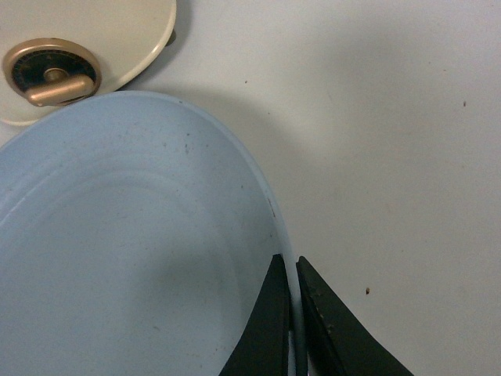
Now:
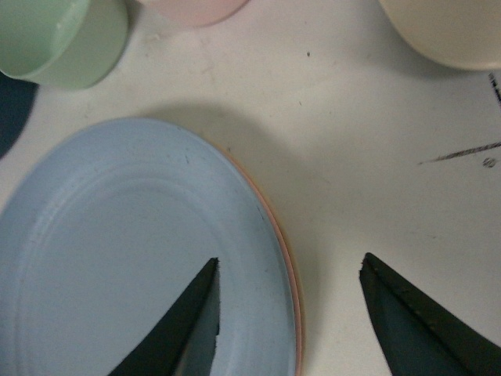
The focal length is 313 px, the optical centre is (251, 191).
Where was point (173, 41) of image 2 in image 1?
out of view
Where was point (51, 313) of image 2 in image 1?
out of view
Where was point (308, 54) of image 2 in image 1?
out of view
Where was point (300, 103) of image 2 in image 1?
out of view
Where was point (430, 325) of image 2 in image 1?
on the gripper
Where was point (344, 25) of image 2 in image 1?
out of view
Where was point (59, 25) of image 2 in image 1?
out of view
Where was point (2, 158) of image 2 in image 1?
out of view
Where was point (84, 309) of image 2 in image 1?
out of view
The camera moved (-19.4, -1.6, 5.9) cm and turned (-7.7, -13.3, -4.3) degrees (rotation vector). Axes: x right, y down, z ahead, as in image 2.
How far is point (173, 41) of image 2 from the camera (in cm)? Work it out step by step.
Same point in image 1: out of view, so can't triangulate
Estimated depth ≈ 23.6 cm
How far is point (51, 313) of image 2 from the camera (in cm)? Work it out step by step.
Same point in image 1: out of view, so can't triangulate
Estimated depth ≈ 23.3 cm
